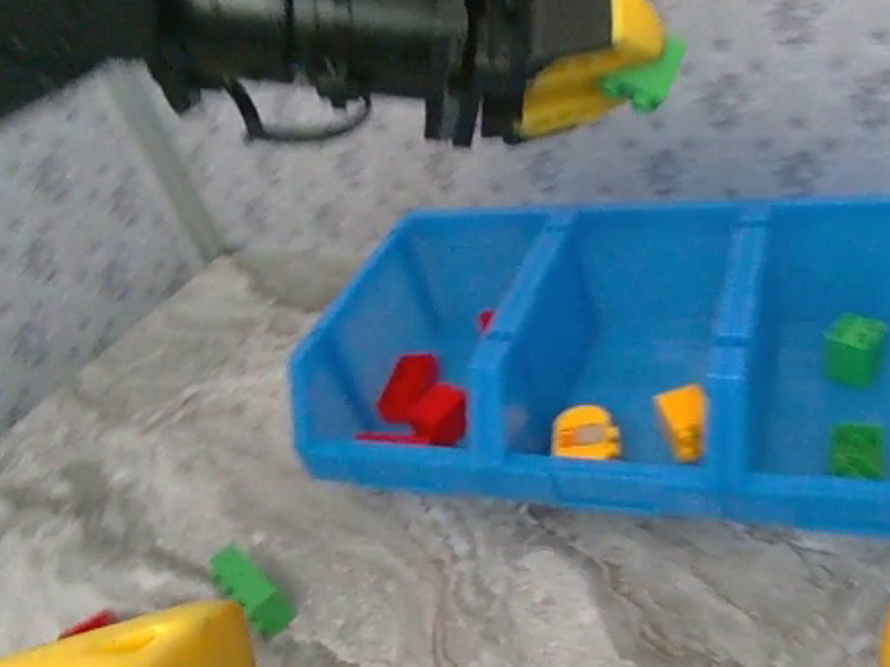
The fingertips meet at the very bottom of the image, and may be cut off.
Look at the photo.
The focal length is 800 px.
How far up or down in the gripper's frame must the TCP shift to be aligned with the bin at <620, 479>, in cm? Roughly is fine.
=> 22cm down
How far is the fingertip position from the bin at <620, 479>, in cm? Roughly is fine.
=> about 41cm
